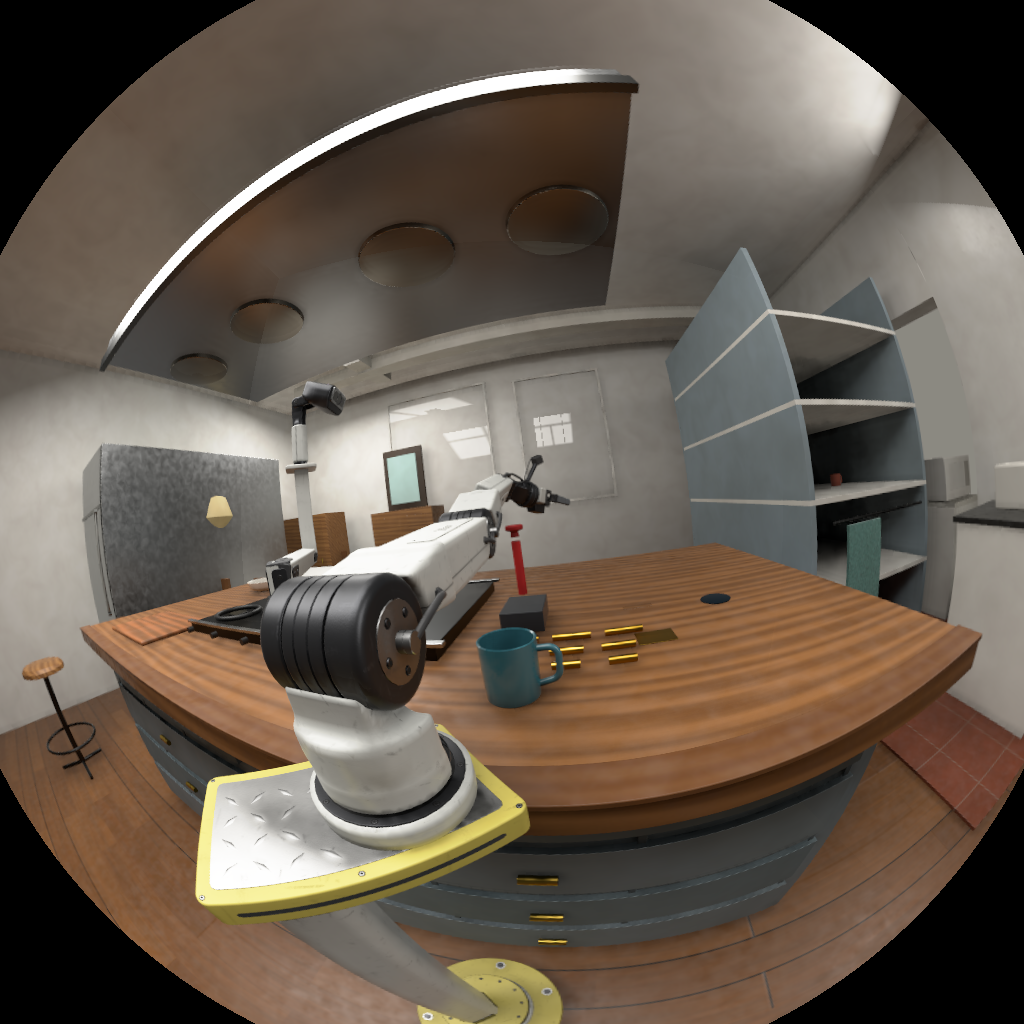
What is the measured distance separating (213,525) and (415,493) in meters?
2.623

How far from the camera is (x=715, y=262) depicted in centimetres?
216.7

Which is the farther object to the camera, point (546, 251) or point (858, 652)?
point (546, 251)

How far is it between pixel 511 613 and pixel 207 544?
311.6 cm

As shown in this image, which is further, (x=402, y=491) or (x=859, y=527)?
(x=402, y=491)

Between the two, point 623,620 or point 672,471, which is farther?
point 672,471

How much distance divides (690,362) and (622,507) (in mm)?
2118

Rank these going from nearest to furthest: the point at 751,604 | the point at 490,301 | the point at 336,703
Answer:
the point at 336,703 → the point at 751,604 → the point at 490,301

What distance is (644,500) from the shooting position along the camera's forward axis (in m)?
4.135

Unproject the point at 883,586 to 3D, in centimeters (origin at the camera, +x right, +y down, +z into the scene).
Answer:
(279.6, 56.1, 145.9)

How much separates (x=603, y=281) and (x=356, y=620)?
4.880ft

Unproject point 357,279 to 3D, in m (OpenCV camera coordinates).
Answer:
(-0.546, -0.821, 0.941)

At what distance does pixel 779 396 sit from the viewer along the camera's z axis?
135.1 centimetres

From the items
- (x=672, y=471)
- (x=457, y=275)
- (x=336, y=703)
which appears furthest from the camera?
(x=672, y=471)

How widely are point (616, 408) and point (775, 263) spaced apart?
266.6cm

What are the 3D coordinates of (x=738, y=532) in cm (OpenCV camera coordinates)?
(161.3, 14.6, 209.2)

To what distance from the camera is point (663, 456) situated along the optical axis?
4070 mm

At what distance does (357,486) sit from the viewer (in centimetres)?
476.7

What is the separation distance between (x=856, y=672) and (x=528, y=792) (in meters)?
0.477

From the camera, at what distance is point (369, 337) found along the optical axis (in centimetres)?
137.6

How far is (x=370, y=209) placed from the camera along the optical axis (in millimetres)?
635

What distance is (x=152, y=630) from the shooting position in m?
0.713

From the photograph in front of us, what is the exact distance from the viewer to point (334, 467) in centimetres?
482.7
